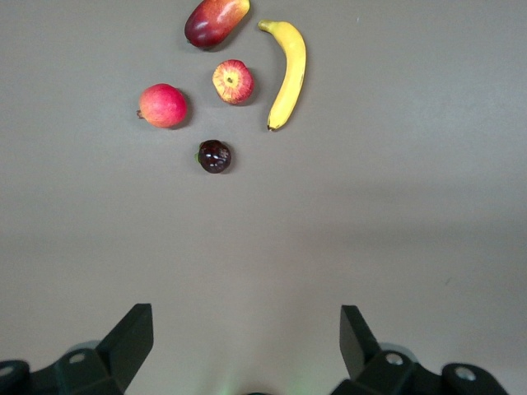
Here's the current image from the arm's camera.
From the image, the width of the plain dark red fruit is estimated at 0.06 m.
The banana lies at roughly 0.54 m from the camera.
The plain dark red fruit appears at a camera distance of 0.56 m.
